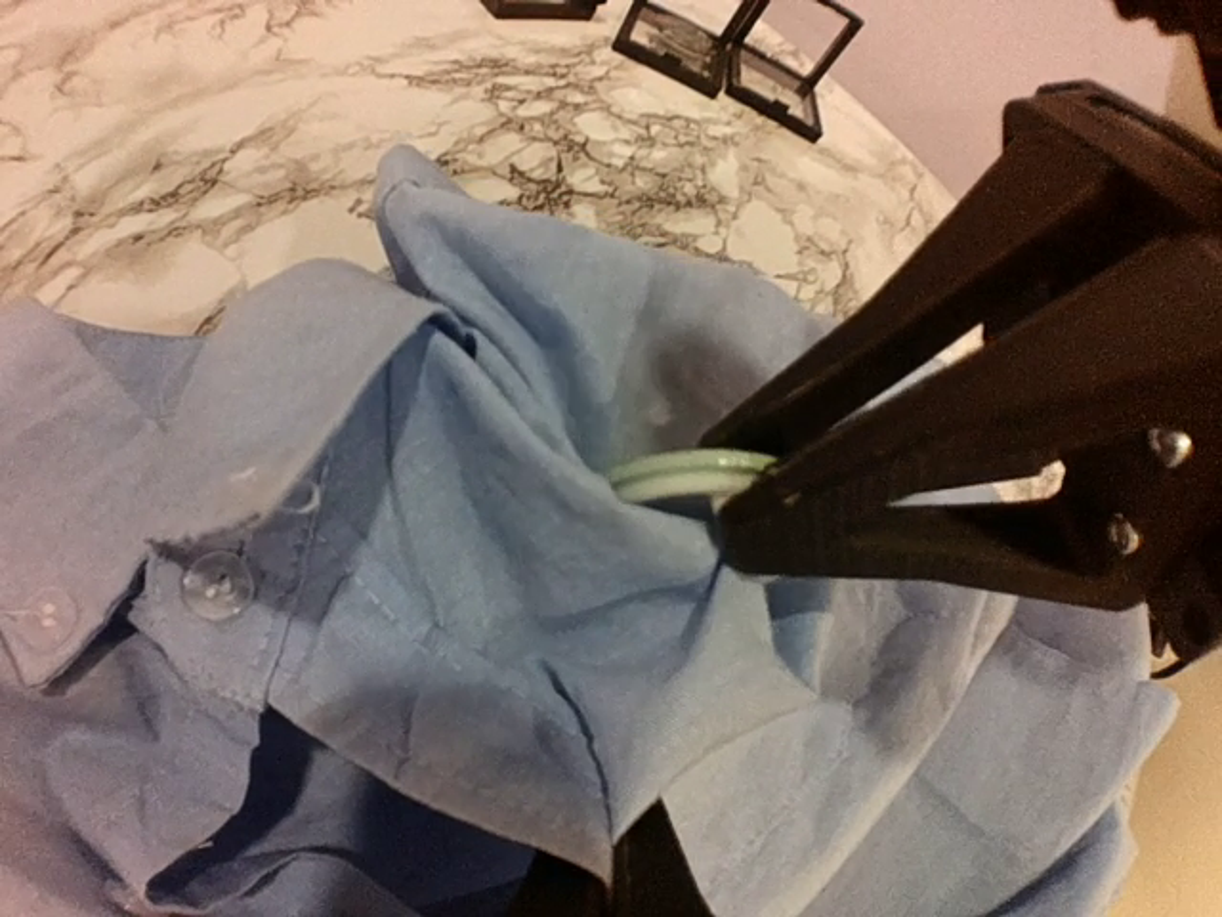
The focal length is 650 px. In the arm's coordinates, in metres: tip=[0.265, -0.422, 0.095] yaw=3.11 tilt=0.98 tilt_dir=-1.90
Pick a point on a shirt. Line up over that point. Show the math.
Shirt: at (354, 648)
Where the gripper would land: (488, 775)
Error right in the picture ≈ -0.041 m
Error up in the picture ≈ 0.019 m
Picture right, in the arm's axes = (cos(yaw), sin(yaw)) = (cos(3.11), sin(3.11)) = (-1.000, 0.032)
Picture up, in the arm's axes = (-sin(yaw), cos(yaw)) = (-0.032, -1.000)
Move = error right * picture right + error up * picture up = -0.041 * (-1.000, 0.032) + 0.019 * (-0.032, -1.000) = (0.040, -0.020) m
Target = tip + move = (0.265, -0.422) + (0.040, -0.020) = (0.305, -0.442) m
Length of the move = sqrt(0.040^2 + (-0.020)^2) = 0.045 m
Lined up before moving (within 0.02 m)? 0.045 >= 0.02, so no
